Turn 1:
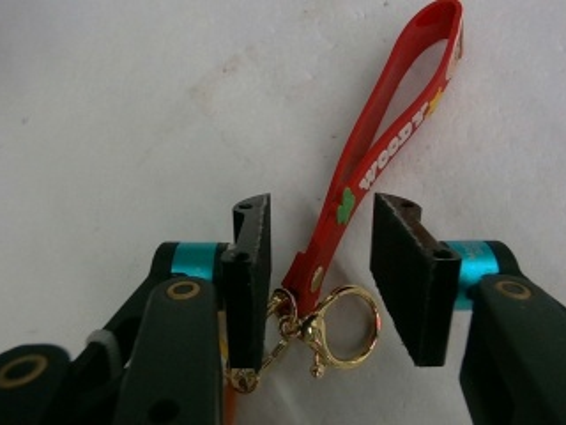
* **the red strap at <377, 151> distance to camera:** 10.4cm
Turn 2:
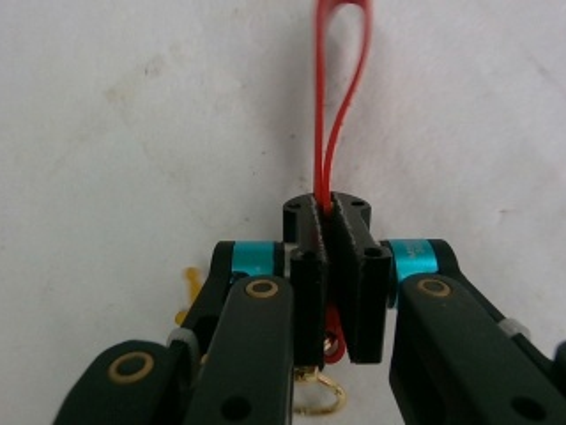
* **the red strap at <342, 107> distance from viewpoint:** 12.7cm
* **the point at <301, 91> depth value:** 12.8cm
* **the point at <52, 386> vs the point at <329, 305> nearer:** the point at <329, 305>
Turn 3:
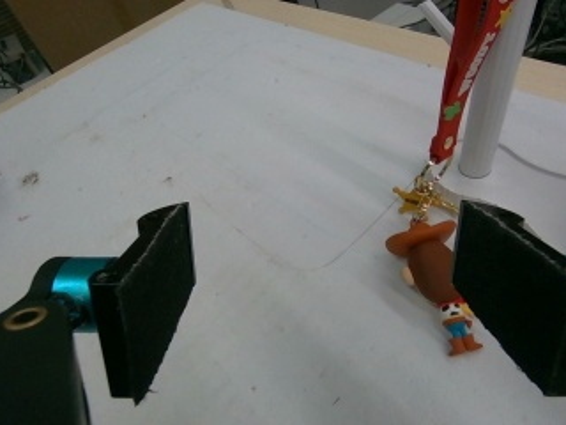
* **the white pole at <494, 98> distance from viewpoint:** 20.9cm
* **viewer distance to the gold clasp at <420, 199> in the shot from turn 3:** 24.1cm
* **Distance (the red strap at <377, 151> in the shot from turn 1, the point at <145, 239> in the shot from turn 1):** 8.3cm
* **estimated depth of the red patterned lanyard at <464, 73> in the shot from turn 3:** 18.2cm
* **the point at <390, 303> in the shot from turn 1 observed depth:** 8.9cm
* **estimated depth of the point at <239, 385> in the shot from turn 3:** 20.8cm
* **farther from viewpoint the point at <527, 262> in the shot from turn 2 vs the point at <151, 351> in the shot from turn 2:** the point at <527, 262> in the shot from turn 2
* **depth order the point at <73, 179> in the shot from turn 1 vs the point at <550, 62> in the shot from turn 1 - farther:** the point at <73, 179> in the shot from turn 1
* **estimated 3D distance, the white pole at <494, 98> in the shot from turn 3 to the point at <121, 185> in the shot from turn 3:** 29.3cm
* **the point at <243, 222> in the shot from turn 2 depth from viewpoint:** 12.2cm
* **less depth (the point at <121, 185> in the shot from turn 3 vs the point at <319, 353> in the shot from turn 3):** the point at <319, 353> in the shot from turn 3
